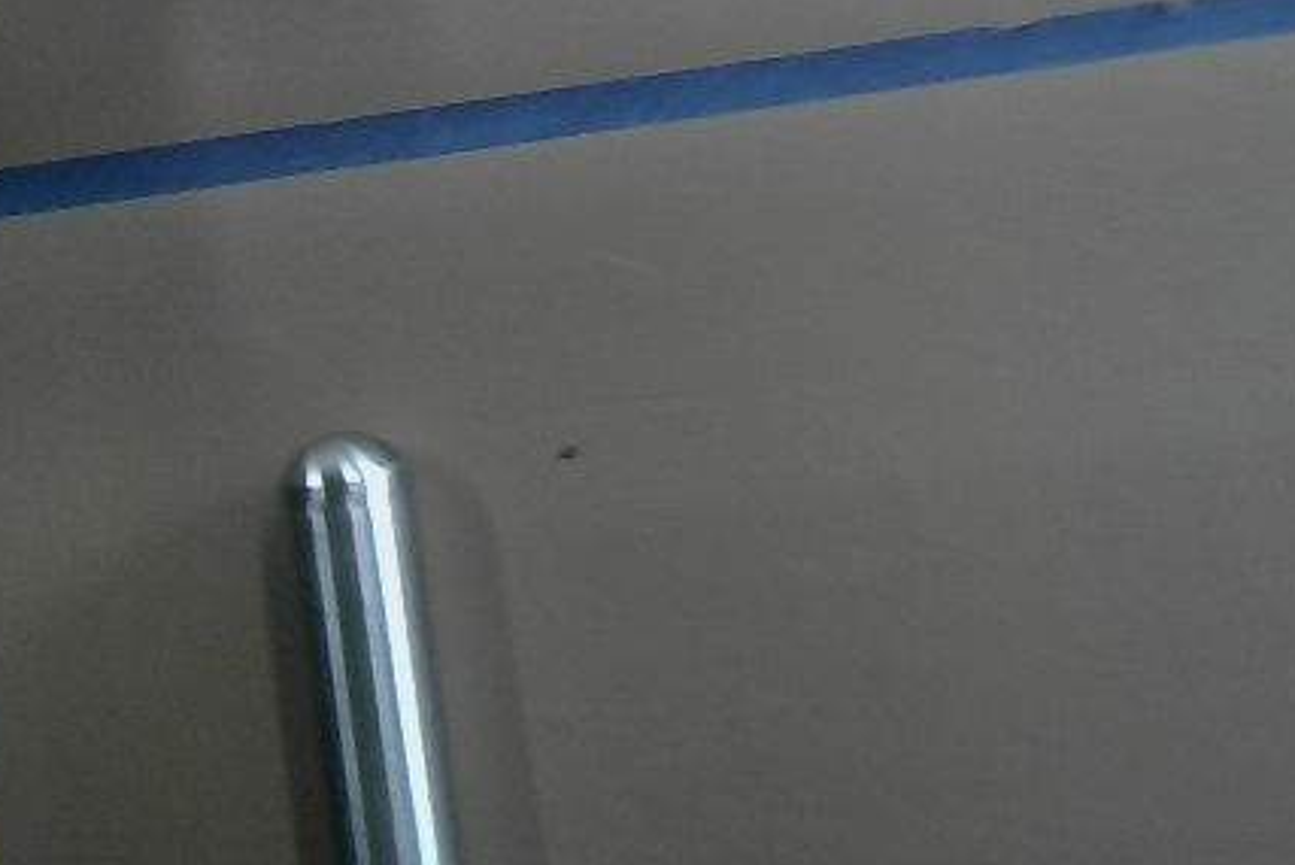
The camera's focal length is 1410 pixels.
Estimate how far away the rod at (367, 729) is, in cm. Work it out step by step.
Actual size ≈ 1.9 cm
Edges: (332, 735), (434, 720)
Size in pixels = sqrt((434 - 332)^2 + (735 - 720)^2) = 103 px
Depth = focal length * actual size / size in pixels = 1410 * 1.9 / 103 = 26.0 cm
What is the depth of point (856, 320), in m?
0.278
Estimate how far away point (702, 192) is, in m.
0.279
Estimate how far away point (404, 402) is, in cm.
28.2
